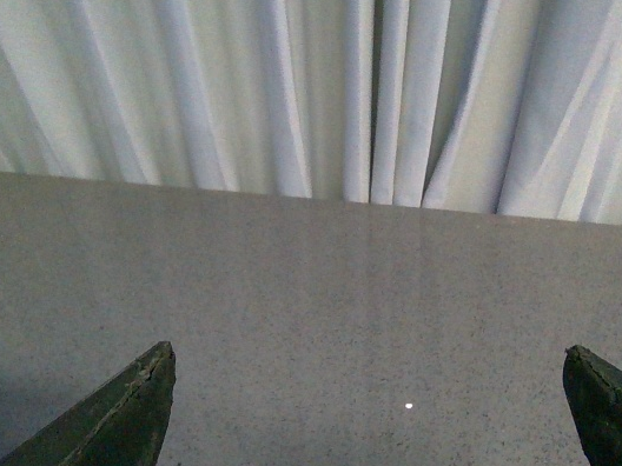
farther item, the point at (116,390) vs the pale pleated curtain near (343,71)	the pale pleated curtain near (343,71)
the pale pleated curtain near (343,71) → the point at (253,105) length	14 cm
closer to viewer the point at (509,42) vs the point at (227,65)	the point at (509,42)
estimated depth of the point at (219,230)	63 cm
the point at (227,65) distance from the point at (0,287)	40 cm
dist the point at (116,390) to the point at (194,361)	36 cm
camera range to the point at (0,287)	54 cm
